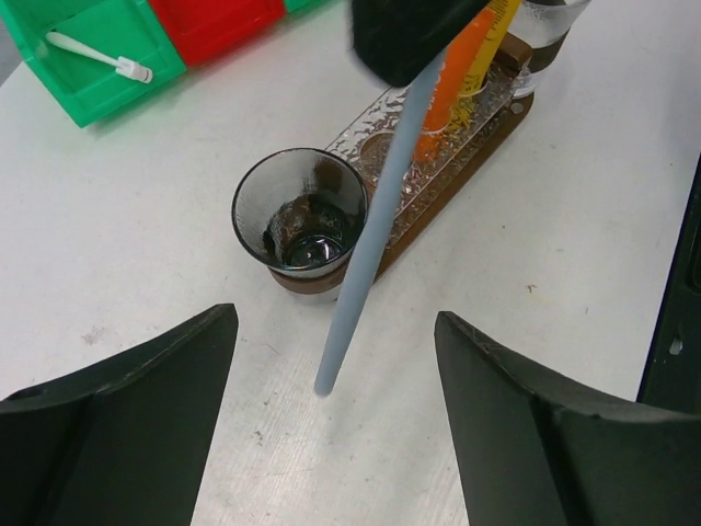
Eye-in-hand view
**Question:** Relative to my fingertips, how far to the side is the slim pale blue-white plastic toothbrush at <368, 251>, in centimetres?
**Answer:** 1.1cm to the right

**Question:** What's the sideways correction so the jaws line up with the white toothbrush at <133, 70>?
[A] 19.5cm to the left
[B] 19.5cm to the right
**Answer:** A

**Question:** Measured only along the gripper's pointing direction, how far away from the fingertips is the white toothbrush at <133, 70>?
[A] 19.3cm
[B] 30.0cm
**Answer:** B

